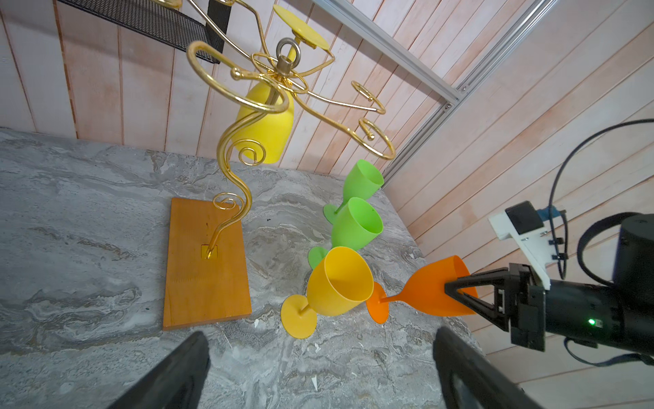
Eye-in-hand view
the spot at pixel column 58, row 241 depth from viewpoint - 308 millimetres.
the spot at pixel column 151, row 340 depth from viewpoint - 298 millimetres.
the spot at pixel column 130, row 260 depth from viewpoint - 337 millimetres.
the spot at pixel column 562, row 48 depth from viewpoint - 576 millimetres.
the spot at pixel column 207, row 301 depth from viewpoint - 340 millimetres.
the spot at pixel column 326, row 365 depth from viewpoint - 392 millimetres.
